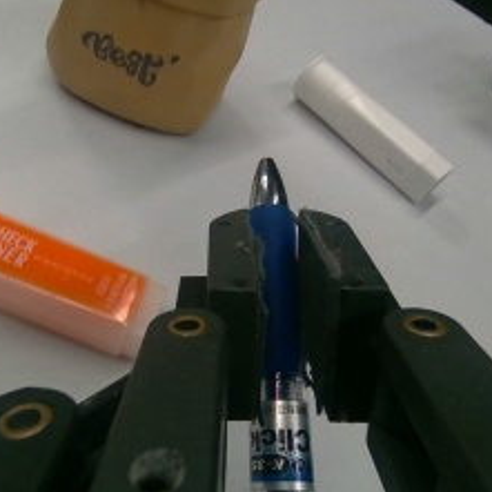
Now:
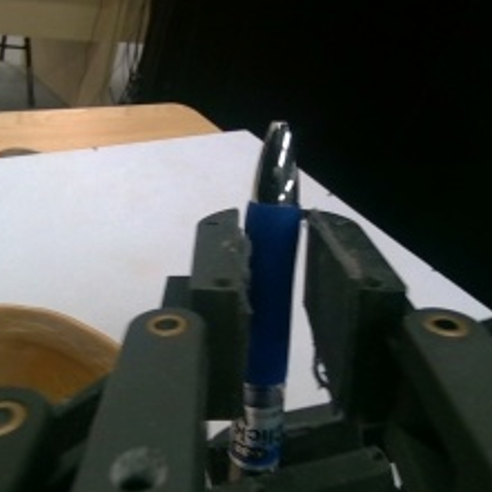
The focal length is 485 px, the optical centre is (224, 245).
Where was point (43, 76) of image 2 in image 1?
out of view
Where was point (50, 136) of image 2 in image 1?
out of view
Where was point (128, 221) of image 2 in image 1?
out of view
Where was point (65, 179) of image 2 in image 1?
out of view
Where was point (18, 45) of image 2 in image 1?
out of view
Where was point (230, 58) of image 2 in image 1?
out of view
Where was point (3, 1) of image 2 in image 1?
out of view
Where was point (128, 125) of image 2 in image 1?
out of view
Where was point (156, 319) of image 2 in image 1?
on the gripper
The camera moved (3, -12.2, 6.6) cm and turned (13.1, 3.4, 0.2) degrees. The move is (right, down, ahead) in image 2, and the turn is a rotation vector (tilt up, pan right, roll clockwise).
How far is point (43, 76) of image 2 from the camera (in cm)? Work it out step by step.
Same point in image 1: out of view, so can't triangulate
Depth ≈ 194.1 cm
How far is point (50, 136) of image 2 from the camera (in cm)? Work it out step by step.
Same point in image 1: out of view, so can't triangulate
Depth ≈ 43.6 cm
